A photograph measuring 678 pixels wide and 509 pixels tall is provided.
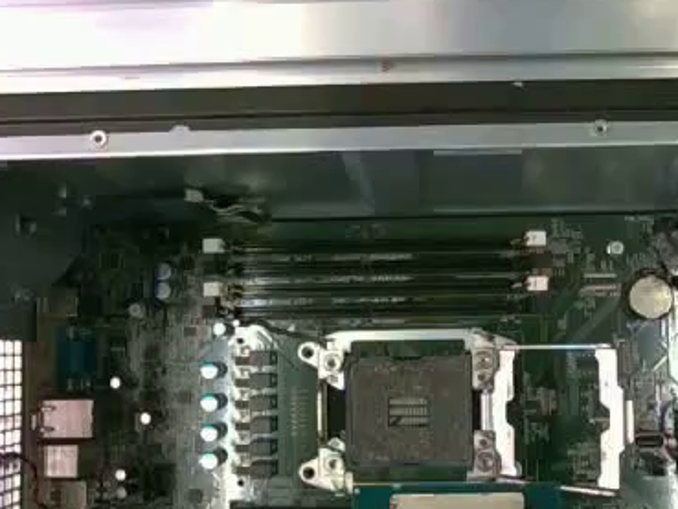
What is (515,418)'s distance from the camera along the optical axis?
328 millimetres

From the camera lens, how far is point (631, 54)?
14.48 inches

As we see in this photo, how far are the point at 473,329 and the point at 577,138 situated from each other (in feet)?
0.51

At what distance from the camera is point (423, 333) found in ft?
1.11

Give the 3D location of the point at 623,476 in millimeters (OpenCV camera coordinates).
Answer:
(131, 103, 320)

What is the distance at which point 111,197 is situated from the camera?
311 millimetres

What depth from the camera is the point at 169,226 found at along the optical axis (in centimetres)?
36.2

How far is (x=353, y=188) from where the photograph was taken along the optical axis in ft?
1.00

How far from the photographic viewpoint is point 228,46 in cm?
39.3

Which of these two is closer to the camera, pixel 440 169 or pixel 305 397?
pixel 440 169

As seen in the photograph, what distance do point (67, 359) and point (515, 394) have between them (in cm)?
20.8

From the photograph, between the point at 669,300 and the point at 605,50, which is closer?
the point at 669,300

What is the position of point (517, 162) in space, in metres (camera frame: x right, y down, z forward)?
(0.063, -0.032, 0.253)

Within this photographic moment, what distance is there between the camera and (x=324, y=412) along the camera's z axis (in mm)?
335

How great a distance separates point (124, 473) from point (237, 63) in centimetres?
21.0

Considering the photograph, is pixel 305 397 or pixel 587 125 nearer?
pixel 587 125

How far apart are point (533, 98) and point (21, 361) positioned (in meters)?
0.24
